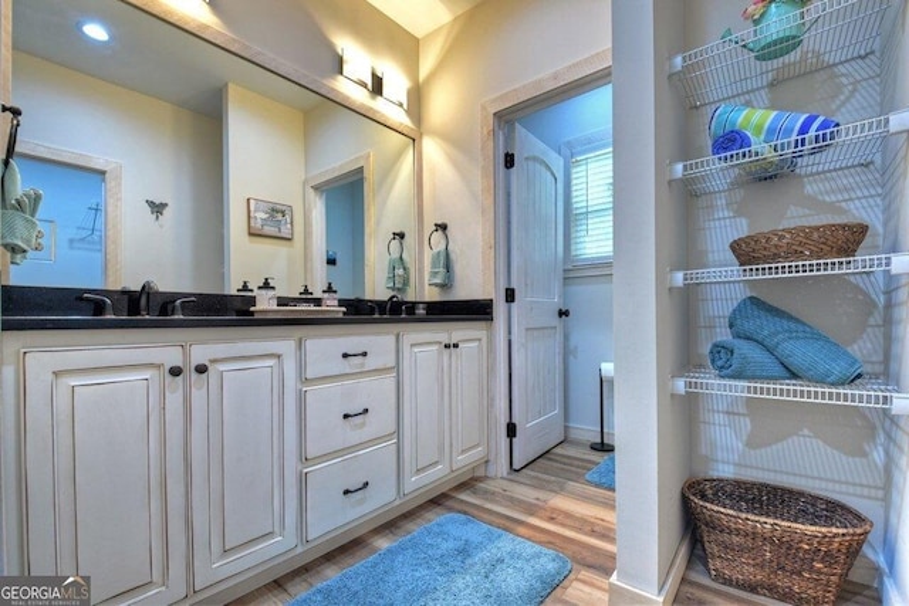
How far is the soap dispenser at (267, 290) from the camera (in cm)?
183.0
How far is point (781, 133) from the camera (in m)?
1.155
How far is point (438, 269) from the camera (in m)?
2.479
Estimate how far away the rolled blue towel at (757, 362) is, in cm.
120.4
